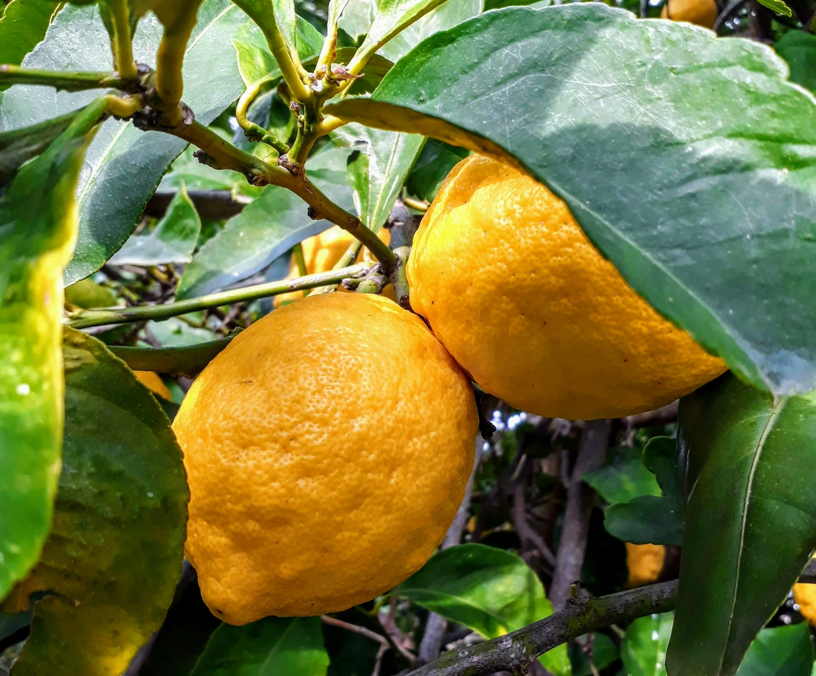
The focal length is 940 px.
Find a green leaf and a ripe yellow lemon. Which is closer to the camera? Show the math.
Green leaf: at (264, 230), depth ~ 32.2 cm
Ripe yellow lemon: at (322, 457), depth ~ 19.2 cm
Depths: 19.2 < 32.2
Answer: ripe yellow lemon
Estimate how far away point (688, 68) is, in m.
0.166
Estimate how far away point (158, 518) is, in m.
0.176
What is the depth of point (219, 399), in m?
0.201
